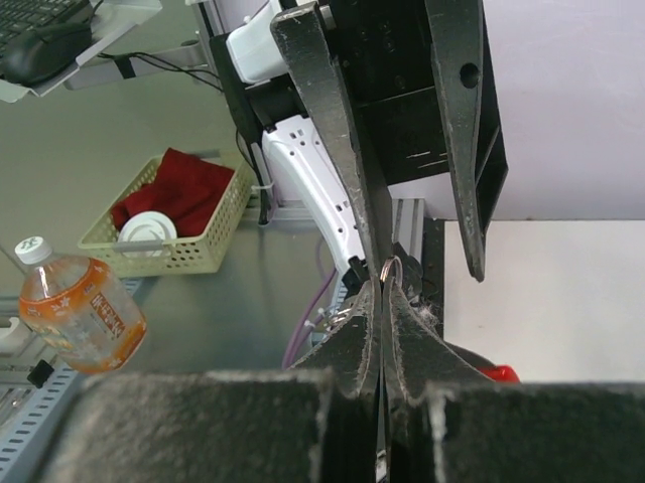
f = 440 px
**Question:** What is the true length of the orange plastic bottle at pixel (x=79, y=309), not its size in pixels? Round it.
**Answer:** I'd guess 8 inches.

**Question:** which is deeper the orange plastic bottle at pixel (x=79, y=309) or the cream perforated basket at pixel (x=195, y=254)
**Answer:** The cream perforated basket sits farther back.

